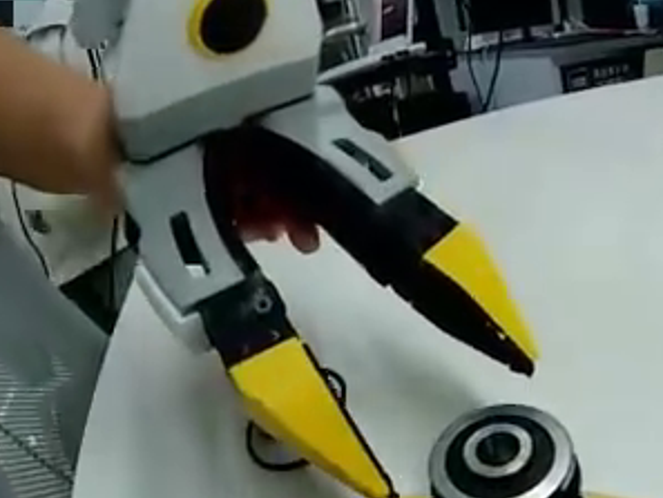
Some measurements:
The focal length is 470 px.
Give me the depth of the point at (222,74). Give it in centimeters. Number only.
15
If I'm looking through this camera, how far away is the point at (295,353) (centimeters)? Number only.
12
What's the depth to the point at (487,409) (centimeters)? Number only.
13
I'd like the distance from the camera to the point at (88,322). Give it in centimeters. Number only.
35
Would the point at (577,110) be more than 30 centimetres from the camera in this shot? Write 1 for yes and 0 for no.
1
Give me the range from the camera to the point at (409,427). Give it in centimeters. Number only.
17
